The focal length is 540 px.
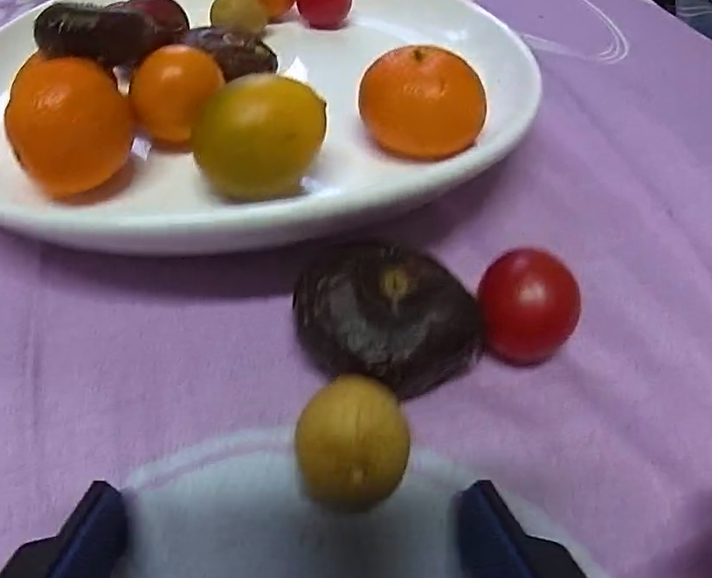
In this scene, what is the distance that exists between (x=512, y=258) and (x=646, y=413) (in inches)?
2.41

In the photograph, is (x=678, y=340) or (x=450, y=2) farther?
(x=450, y=2)

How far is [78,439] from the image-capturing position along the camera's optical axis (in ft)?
0.376

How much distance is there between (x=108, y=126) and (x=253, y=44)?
8.0 cm

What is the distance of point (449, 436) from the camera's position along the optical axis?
0.419ft

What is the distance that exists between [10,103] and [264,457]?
0.130 meters

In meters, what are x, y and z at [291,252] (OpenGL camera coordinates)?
(-0.019, 0.011, -0.160)

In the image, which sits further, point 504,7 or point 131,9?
point 504,7

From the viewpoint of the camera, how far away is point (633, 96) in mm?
256

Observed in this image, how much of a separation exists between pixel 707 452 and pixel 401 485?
3.82 inches

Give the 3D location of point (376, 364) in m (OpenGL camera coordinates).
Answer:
(0.005, -0.017, -0.119)

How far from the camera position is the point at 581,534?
114 millimetres

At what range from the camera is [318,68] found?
0.232m

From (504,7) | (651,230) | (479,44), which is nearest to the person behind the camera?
(651,230)

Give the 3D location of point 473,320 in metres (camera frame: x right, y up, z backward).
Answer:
(0.029, -0.007, -0.129)

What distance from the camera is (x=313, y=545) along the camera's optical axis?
107 mm

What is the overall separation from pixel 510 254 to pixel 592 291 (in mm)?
45

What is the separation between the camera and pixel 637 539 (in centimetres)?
11.3

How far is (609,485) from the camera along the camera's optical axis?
0.123 meters

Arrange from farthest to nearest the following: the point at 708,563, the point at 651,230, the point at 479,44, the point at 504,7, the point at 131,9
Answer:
the point at 504,7 > the point at 479,44 > the point at 651,230 > the point at 131,9 > the point at 708,563

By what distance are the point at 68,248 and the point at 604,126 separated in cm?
23.3

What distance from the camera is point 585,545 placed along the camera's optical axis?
11.2 cm

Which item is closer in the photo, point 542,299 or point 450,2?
point 542,299
